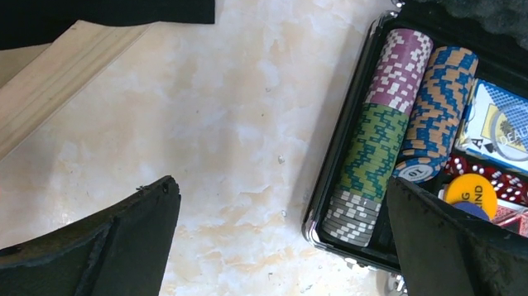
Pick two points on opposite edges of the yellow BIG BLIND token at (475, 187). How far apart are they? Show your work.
Real size: about 2.5 cm
Edge pixels: (470, 202), (480, 175)
Apparent size = sqrt((480 - 470)^2 + (202 - 175)^2) = 29 px
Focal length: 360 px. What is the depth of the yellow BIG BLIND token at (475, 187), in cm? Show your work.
Distance = focal length * real size / apparent size = 360 * 2.5 / 29 = 31.0 cm
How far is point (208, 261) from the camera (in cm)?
30.1
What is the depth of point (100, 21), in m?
0.247
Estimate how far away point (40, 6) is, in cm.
26.0
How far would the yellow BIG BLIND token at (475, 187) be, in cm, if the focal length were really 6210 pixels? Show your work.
Distance = focal length * real size / apparent size = 6210 * 2.5 / 29 = 535.3 cm
